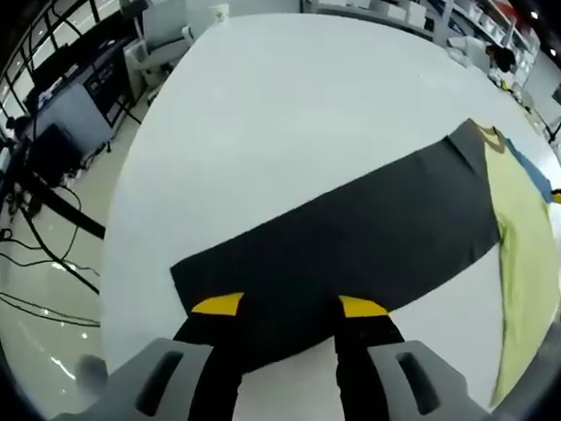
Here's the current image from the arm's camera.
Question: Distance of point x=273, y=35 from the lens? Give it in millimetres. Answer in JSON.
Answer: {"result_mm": 356}

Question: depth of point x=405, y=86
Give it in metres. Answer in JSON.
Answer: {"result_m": 0.252}

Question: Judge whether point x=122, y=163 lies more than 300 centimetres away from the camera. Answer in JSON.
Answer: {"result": false}

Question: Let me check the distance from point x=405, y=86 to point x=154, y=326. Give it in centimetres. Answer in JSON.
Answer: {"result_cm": 44.9}

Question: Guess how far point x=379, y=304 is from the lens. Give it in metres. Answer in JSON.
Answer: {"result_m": 0.121}

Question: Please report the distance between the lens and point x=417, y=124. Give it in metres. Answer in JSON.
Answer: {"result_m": 0.207}

